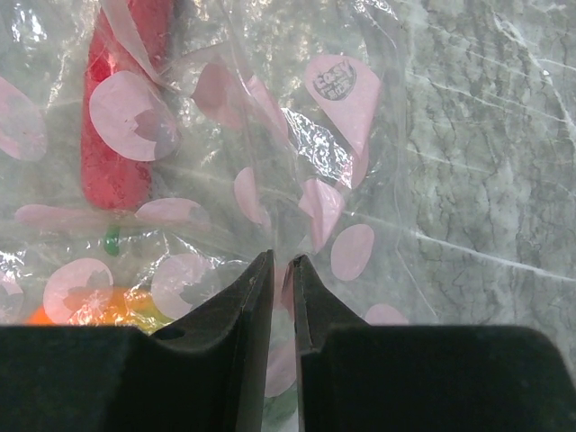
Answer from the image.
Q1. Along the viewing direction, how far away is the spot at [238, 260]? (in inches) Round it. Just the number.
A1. 7

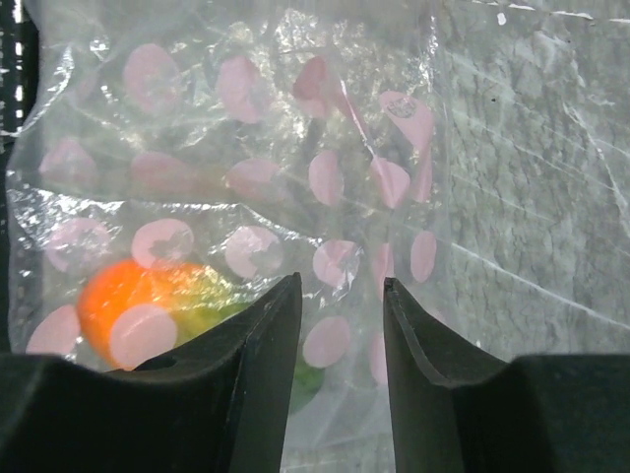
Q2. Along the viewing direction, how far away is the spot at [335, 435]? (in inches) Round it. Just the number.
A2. 10

